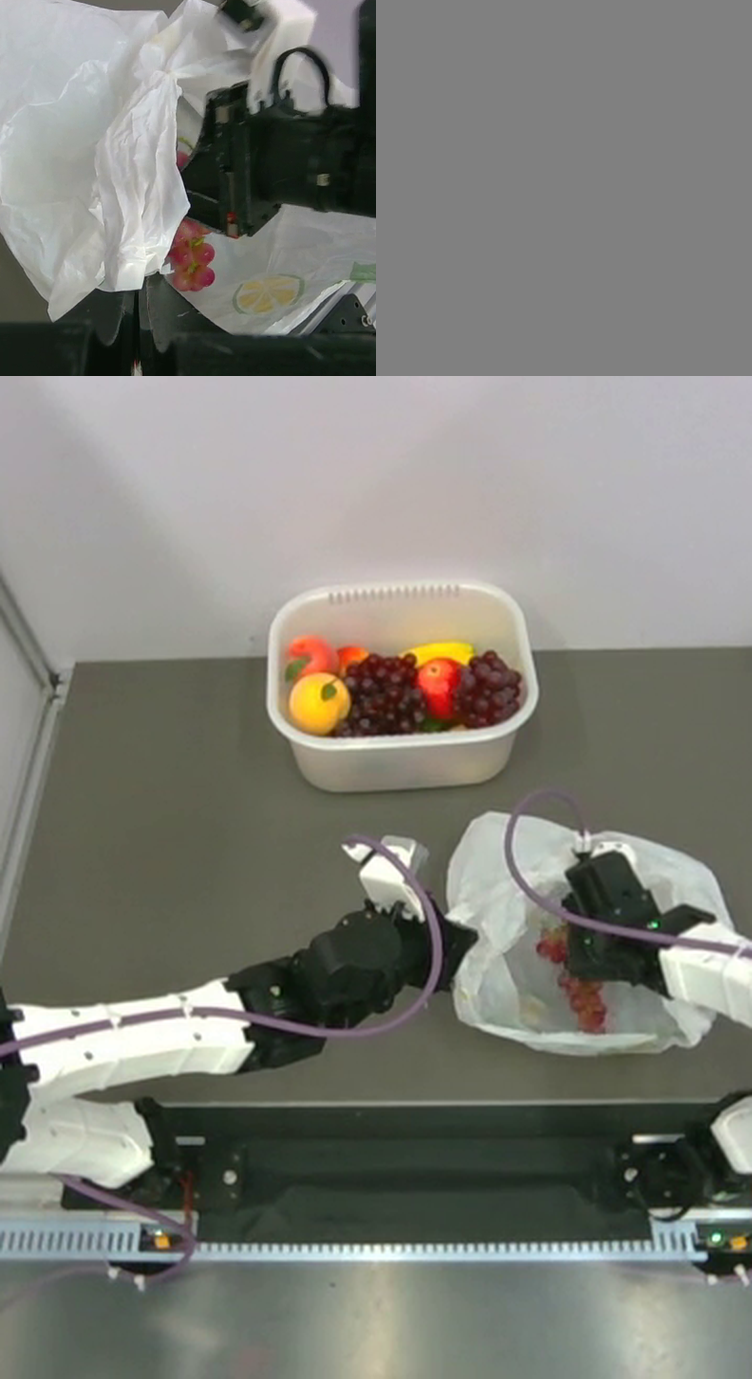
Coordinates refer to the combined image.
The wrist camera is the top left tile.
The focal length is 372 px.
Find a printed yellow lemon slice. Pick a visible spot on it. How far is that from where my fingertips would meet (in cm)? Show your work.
Where the fingertips would meet: pixel (137, 260), depth ~ 14.9 cm
Printed yellow lemon slice: pixel (268, 293), depth ~ 32.6 cm
Forward = object depth - fingertip depth = 32.6 - 14.9 = 17.7 cm
Right of the fingertips ~ 11.6 cm
Down from the fingertips ~ 5.3 cm
Distance = sqrt(forward**2 + right**2 + down**2) = sqrt(17.7**2 + 11.6**2 + 5.3**2) = 21.8 cm
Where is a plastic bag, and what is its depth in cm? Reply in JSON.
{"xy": [45, 146], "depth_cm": 24.5}
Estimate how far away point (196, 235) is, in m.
0.333
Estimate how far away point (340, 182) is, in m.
0.203
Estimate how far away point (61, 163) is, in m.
0.247
